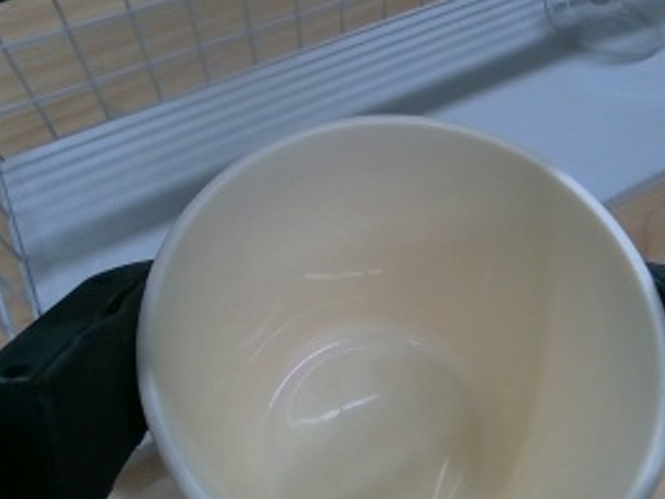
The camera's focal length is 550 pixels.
Depth to the cream cup at 409,344, please. I need it in inches. Round it. Leave out the unit. -> 5
What distance is the surface at 220,328 from the camera at in inches? Round it. Leave out the unit. -> 4
How far from the camera would you say the surface at 565,91 is in inches? Round it. Leave out the unit. -> 10
